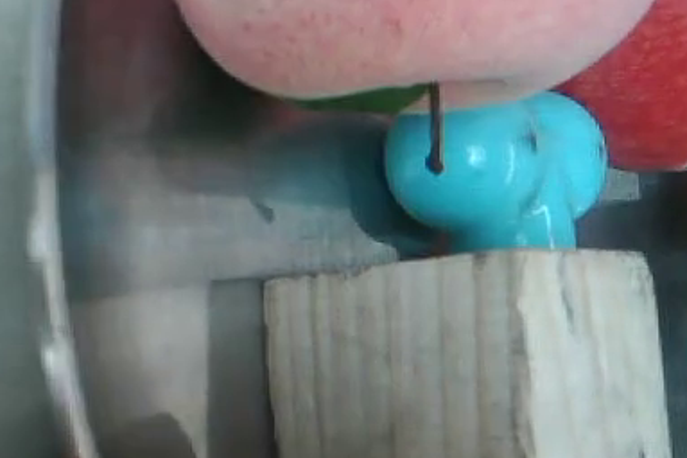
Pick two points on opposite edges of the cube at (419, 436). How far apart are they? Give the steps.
Physical size ≈ 6.5 cm
Endpoints: (278, 450), (665, 413)
Size in pixels = √((665 - 278)² + (450 - 413)²) = 389 px
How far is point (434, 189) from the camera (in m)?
0.16
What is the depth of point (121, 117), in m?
0.13
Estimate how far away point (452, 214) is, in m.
0.17
